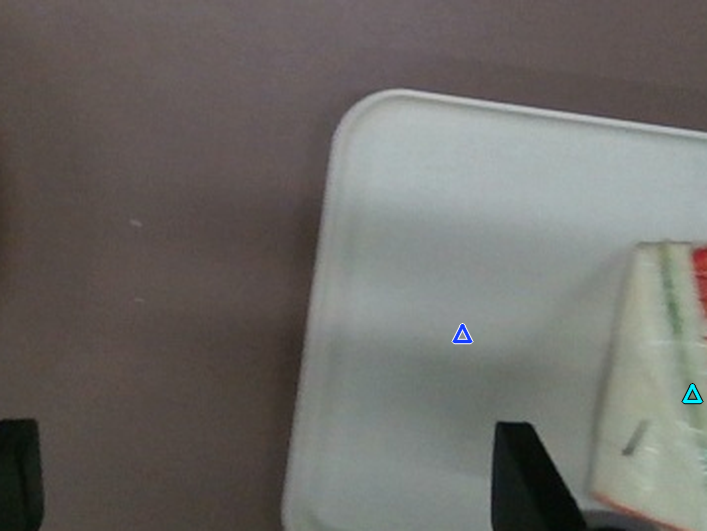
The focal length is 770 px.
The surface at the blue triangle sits 10.2in from the gripper's fingertips.
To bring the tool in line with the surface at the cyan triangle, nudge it right.
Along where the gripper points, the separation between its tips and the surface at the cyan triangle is 6.6in.
